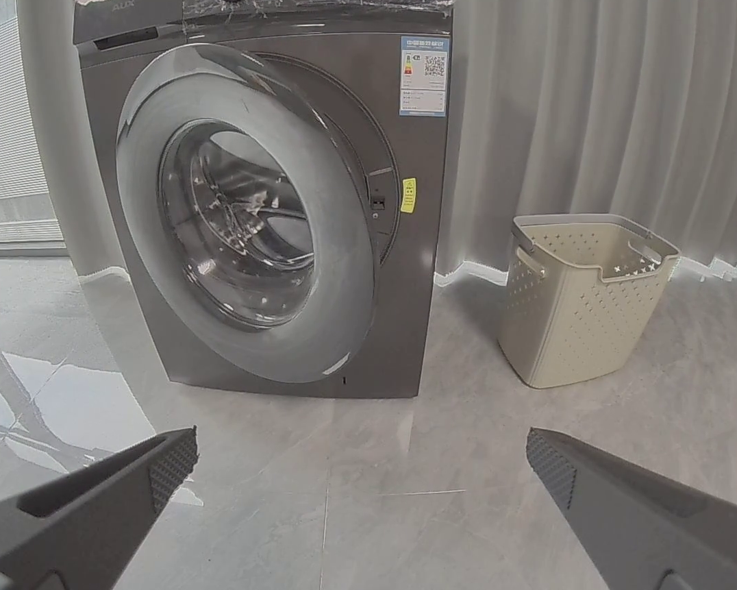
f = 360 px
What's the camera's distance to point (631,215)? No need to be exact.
~116cm
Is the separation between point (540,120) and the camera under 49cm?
no
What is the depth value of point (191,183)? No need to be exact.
~54cm
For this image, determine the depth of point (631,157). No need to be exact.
~102cm
